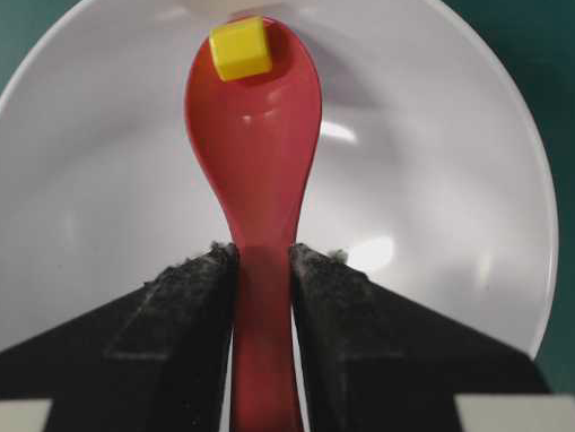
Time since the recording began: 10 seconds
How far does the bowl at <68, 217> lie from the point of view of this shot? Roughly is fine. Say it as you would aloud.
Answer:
Twenty-two centimetres
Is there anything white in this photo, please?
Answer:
Yes, there is.
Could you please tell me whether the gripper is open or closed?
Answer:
The gripper is closed on the handle of a red spoon.
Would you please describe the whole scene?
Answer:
A black gripper is holding a red spoon over a round white dish. A small yellow block sits at the tip of the spoon. The surface around the dish is dark green.
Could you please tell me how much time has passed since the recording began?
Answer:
10 seconds have passed since the recording began.
